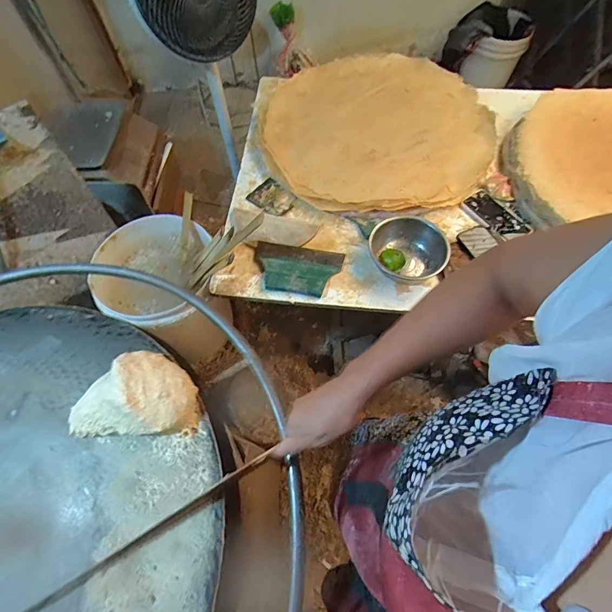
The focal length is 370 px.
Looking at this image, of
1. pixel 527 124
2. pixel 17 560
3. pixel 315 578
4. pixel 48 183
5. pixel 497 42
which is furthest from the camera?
pixel 497 42

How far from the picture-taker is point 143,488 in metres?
0.46

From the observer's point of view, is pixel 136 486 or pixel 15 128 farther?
pixel 15 128

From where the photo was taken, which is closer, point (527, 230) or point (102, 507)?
point (102, 507)

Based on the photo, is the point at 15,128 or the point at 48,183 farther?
the point at 48,183

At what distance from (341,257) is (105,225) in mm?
611

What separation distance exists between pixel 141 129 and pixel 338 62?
680mm

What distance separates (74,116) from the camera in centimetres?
125.9

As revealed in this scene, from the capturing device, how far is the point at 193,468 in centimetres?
47.7

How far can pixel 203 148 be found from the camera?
6.442ft

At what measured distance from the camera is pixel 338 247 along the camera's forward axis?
867 millimetres

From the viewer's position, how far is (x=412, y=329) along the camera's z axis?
414 millimetres

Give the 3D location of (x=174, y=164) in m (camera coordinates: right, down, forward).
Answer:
(-0.505, -0.545, 1.438)

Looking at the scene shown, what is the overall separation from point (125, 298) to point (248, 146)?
0.52 meters

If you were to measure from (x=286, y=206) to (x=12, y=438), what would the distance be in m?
0.69

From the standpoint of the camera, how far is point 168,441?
49.2 cm

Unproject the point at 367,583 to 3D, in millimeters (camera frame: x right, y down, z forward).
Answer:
(65, 293, 394)

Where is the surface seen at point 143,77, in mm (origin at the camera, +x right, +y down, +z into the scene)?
(-971, -1368, 2231)

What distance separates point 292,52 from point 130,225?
163.6 cm

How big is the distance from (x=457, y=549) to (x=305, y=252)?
26.80 inches

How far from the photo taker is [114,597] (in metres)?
0.41

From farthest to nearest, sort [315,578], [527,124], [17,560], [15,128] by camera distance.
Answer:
[315,578], [527,124], [15,128], [17,560]

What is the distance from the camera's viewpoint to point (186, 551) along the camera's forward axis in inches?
17.07
